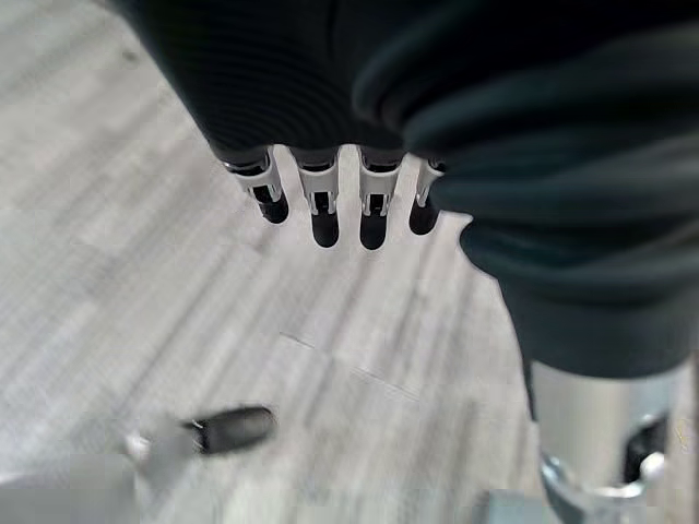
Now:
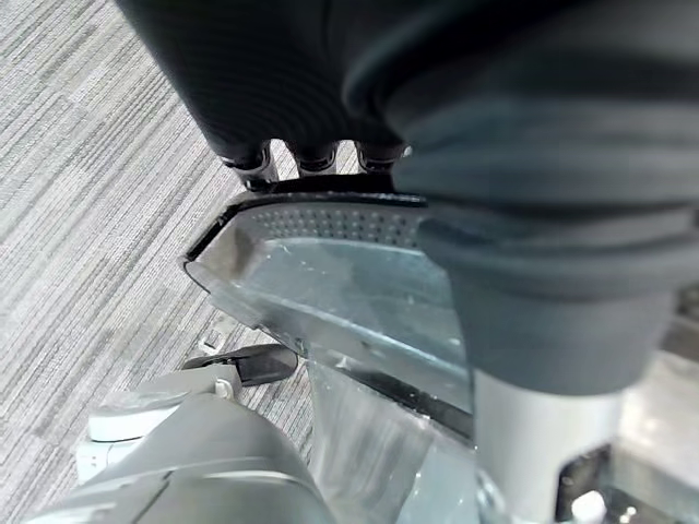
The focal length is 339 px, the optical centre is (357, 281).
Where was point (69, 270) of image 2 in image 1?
[63, 419]
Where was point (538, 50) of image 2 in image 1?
on the gripper
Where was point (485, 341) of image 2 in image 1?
on the gripper
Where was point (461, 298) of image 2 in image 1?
on the gripper
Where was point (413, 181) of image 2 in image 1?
on the gripper
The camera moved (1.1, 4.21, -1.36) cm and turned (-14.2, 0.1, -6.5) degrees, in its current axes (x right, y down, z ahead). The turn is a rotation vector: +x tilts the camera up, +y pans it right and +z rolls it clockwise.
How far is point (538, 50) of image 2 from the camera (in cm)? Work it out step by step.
Match in image 1: it moves with the camera, so can't triangulate
Depth by eye ≈ 4.5 cm
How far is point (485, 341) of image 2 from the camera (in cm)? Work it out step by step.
Match in image 1: it moves with the camera, so can't triangulate
Depth by eye ≈ 6.7 cm
